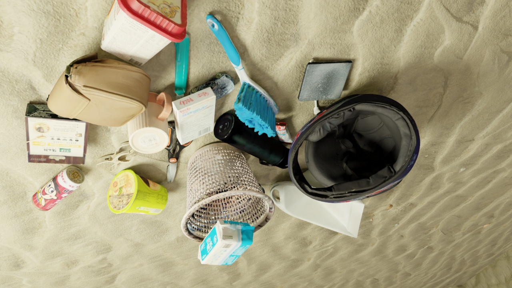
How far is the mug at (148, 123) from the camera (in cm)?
75.9
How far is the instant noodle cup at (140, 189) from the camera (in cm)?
95.2
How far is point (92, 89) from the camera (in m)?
0.614
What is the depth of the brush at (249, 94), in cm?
77.5
